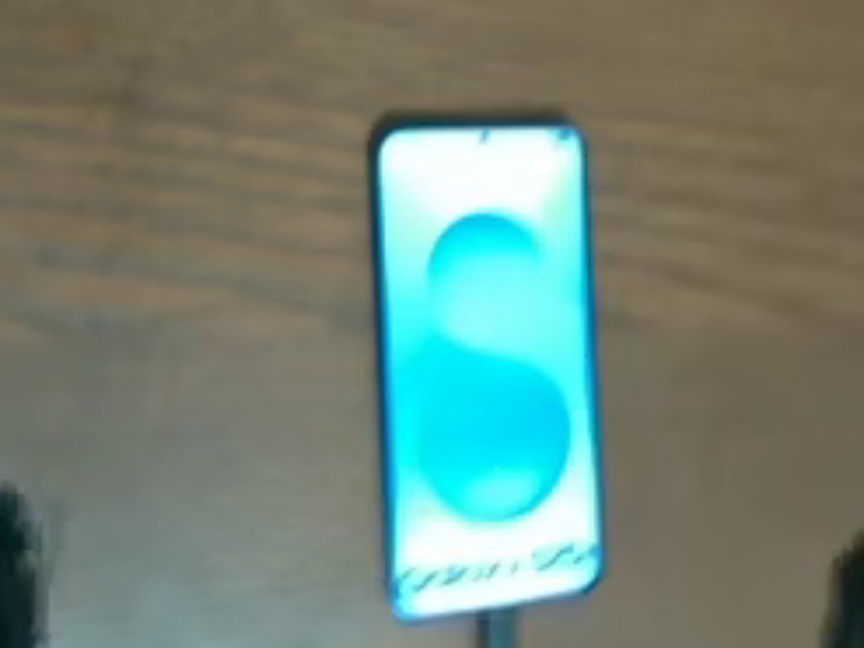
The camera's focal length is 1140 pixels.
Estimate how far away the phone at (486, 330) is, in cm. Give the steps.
Physical size ≈ 15.9 cm
Edge pixels: (478, 121), (497, 607)
Size in the image = √((497 - 478)² + (607 - 121)²) = 486 px
Depth = focal length · physical size / size in the image = 1140 · 15.9 / 486 = 37.3 cm
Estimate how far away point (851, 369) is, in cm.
43.6
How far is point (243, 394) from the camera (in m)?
0.35
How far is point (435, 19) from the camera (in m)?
0.38
